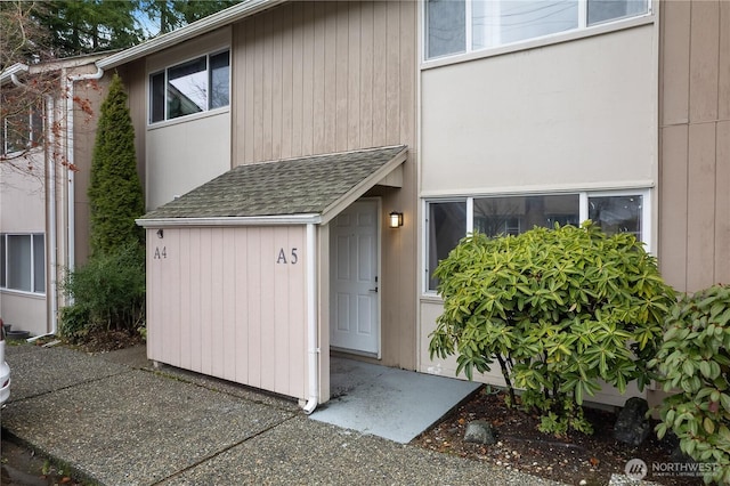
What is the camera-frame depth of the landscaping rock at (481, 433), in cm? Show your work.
Edges: (463, 437), (495, 437)
Physical size across the line of sight ≈ 28.6 cm
Size in pixels = 495 − 463 = 32 px
Focal length ≈ 470 px
Distance from the camera = focal length × physical size ÷ size in pixels = 470 × 28.6 ÷ 32 = 420.1 cm
